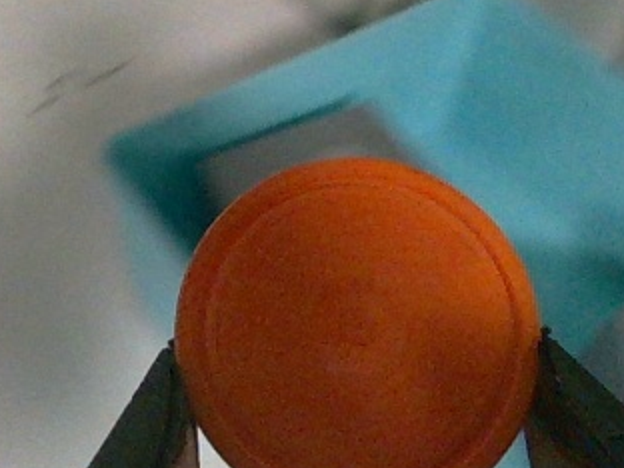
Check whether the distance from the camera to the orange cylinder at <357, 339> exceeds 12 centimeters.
no
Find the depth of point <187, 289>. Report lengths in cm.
9.4
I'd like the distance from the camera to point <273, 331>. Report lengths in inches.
3.7
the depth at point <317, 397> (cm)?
9.3
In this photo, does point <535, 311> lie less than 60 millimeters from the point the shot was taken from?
no
